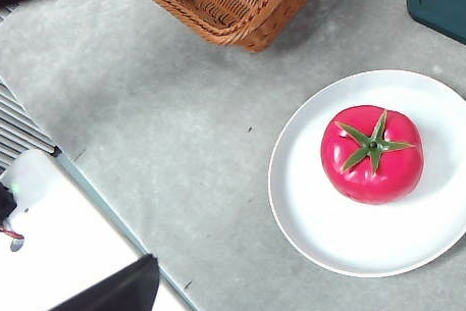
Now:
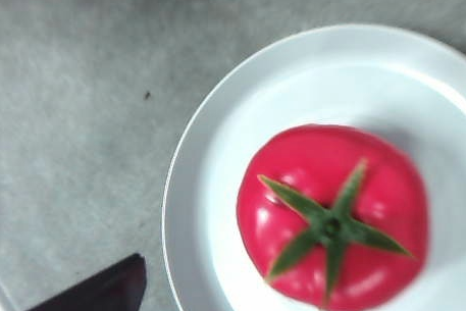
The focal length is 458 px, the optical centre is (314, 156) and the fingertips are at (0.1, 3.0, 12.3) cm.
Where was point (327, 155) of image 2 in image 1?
[368, 113]
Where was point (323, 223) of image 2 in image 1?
[368, 145]
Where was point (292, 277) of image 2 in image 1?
[353, 175]
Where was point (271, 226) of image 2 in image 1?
[341, 152]
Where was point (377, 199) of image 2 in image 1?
[394, 131]
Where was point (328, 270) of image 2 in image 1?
[373, 166]
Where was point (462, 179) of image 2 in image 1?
[441, 144]
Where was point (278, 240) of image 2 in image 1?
[346, 156]
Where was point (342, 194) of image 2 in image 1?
[377, 129]
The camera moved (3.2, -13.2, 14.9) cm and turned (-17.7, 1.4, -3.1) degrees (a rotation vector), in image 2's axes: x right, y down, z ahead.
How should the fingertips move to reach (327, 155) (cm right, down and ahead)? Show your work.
Match in image 1: (368, 113)
Lens distortion: small
With the camera's turn undone = (368, 113) rotated by (17.7, -1.4, 3.1) degrees = (367, -36)
Disparity in y = -36 - 155 = -191 px
Pixels from centre = -36 - 156 = -192 px
Depth = (focal length × move down - pixels from centre × move ahead) / disparity = (458 × (-13.2) - (-192) × 14.9) / (-191) = (-6045.6 - (-2860.8)) / (-191) = -3184.8 / (-191) = 16.7 cm
Right of the camera = (x - centre x) × depth / focal length = (327 - 314) × 16.7 / 458 = 0.5 cm
Down from the camera = (y - centre y) × depth / focal length = (155 - 156) × 16.7 / 458 = 0.0 cm
From the fingertips = (right, down, depth) - fingertips = (0.5, 0.0, 16.7) - (0.1, 3.0, 12.3) = (0.4, -3.0, 4.4) cm
Would the fingertips close on that exact spot? no
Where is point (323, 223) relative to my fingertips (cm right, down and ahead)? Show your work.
Match in image 1: (368, 145)
Lens distortion: small
With the camera's turn undone = (368, 145) rotated by (17.7, -1.4, 3.1) degrees = (364, 1)
Disparity in y = 1 - 223 = -222 px
Pixels from centre = 1 - 156 = -155 px
Depth = (focal length × move down - pixels from centre × move ahead) / disparity = (458 × (-13.2) - (-155) × 14.9) / (-222) = (-6045.6 - (-2309.5)) / (-222) = -3736.1 / (-222) = 16.8 cm
Right of the camera = (x - centre x) × depth / focal length = (323 - 314) × 16.8 / 458 = 0.3 cm
Down from the camera = (y - centre y) × depth / focal length = (223 - 156) × 16.8 / 458 = 2.5 cm
From the fingertips = (right, down, depth) - fingertips = (0.3, 2.5, 16.8) - (0.1, 3.0, 12.3) = (0.2, -0.5, 4.5) cm
Would the fingertips close on that exact spot? no
